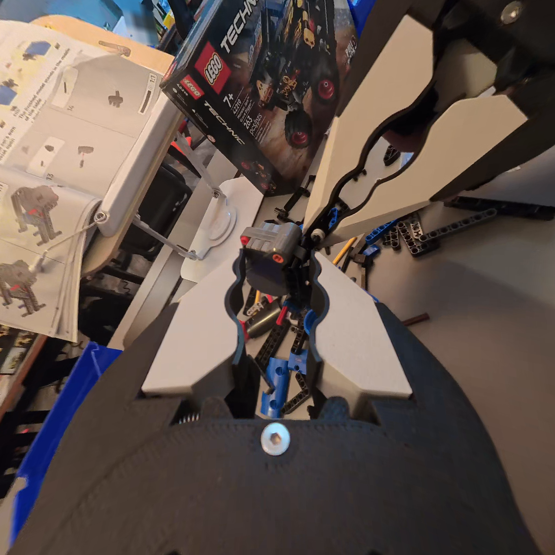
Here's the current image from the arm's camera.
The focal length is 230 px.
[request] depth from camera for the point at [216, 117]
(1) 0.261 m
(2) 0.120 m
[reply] (1) 0.261 m
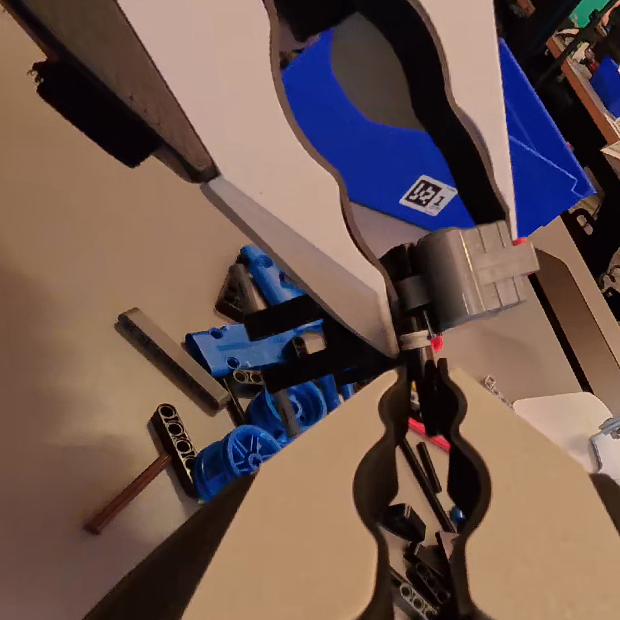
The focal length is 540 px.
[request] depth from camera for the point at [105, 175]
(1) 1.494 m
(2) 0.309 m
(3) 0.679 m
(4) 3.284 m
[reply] (2) 0.309 m
